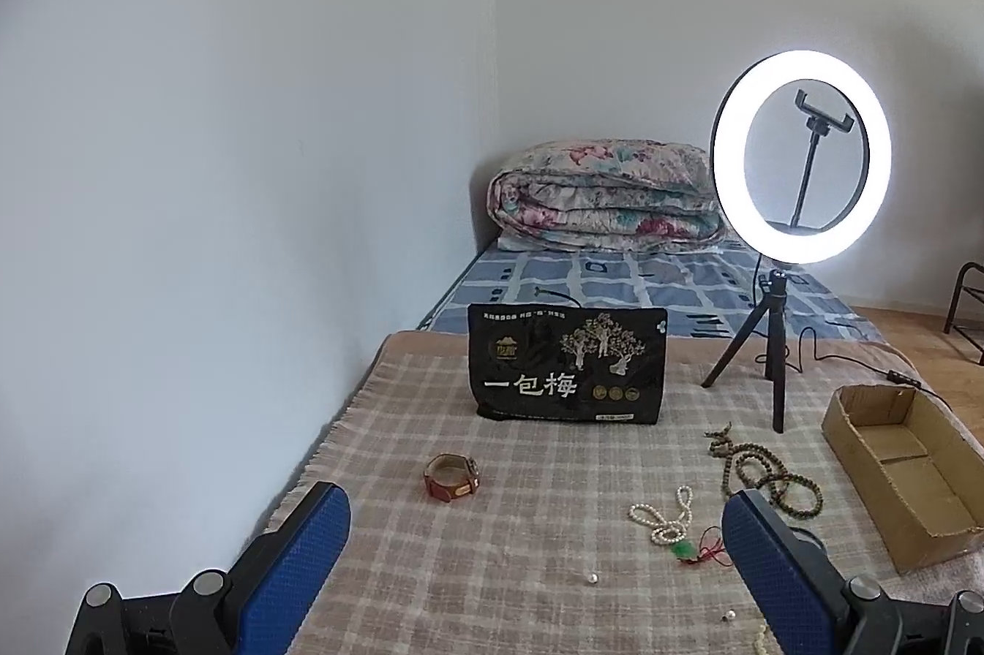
Prompt: Determine the bigger item in real life: the brown watch or the black snack bag @ [567, 364]. Return JSON.
Response: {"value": "black snack bag"}

Prompt: relative to the black snack bag @ [567, 364], is the brown watch down or up in the photo
Return JSON.
Response: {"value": "down"}

